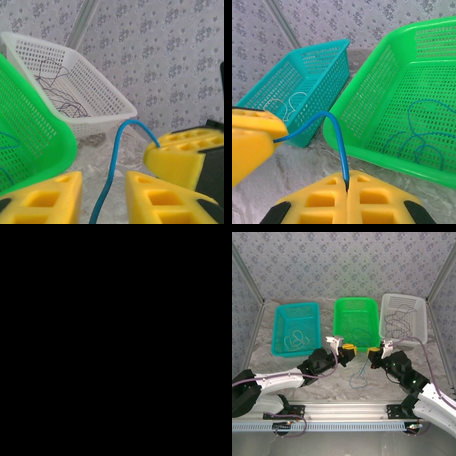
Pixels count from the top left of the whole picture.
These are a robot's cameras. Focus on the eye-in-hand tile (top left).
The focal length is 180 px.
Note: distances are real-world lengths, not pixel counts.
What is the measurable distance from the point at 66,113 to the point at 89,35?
1.353ft

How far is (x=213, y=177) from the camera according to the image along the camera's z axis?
0.125 m

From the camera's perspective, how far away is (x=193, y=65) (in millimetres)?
587

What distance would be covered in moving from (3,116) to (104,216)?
271 mm

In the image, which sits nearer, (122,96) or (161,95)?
(122,96)

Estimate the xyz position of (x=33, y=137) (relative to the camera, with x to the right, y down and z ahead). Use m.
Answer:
(-0.142, 0.046, 0.323)

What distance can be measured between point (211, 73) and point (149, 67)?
196mm

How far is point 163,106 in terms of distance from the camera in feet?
2.144

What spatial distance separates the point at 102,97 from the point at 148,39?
27.3cm

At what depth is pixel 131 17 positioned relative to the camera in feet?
2.154

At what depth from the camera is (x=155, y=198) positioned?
0.072 metres

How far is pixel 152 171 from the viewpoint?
0.458ft

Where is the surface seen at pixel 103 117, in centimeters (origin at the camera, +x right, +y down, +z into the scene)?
(-1.9, 1.2, 37.7)

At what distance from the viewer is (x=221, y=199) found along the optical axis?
13.0cm

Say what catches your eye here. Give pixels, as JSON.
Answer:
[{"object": "strand", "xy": [113, 170]}]

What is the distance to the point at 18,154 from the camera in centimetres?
32.1

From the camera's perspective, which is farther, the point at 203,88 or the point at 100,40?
the point at 100,40

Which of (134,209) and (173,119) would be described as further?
(173,119)
